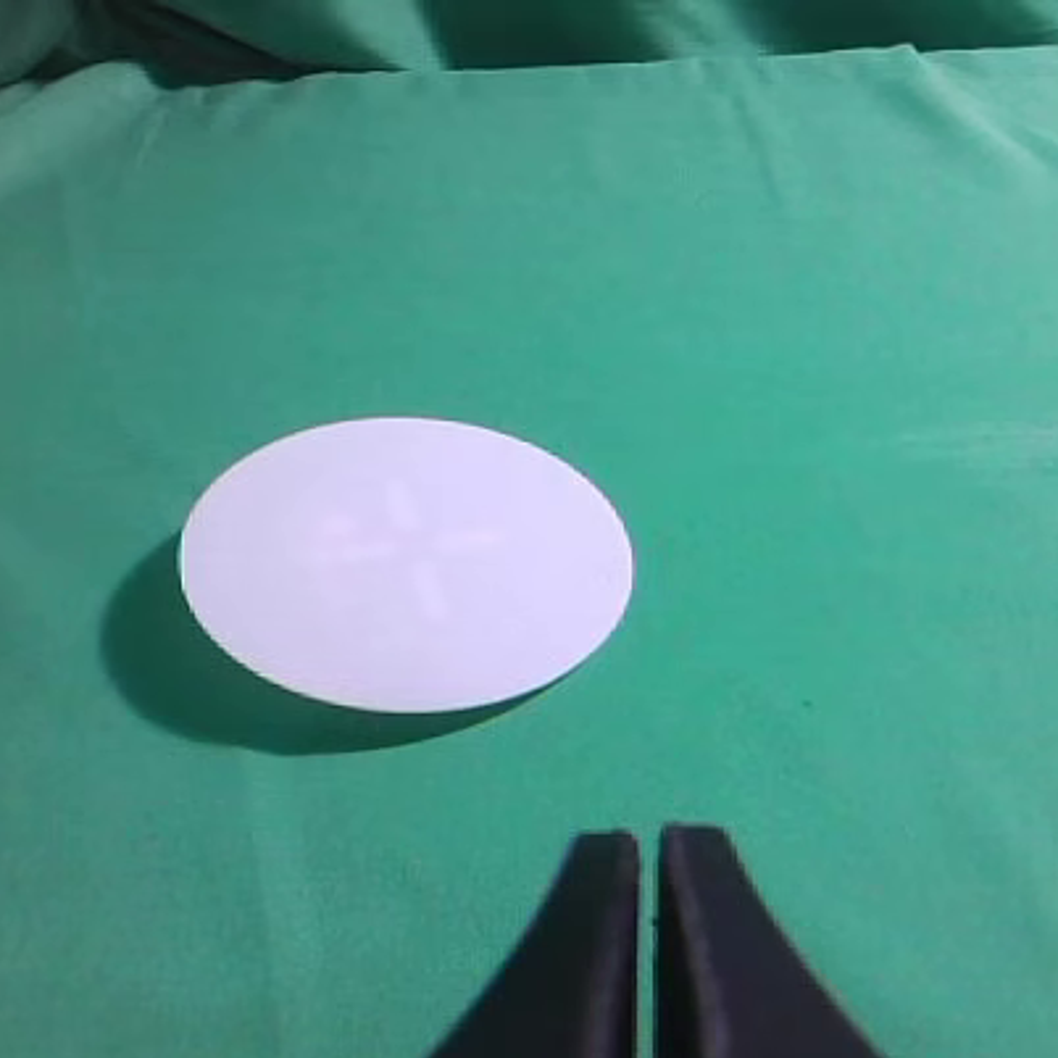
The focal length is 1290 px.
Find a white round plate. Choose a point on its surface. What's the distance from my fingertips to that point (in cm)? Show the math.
Where the fingertips would meet: at (655, 929), depth ≈ 12.0 cm
White round plate: at (388, 564), depth ≈ 34.2 cm
Forward = object depth - fingertip depth = 34.2 - 12.0 = 22.2 cm
Right of the fingertips ≈ -6.7 cm
Down from the fingertips ≈ -3.8 cm
Total distance = sqrt(forward^2 + right^2 + down^2) = sqrt(22.2^2 + (-6.7)^2 + (-3.8)^2) = 23.5 cm
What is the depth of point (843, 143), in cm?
58.7
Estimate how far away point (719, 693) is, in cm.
31.7
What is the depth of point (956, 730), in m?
0.307
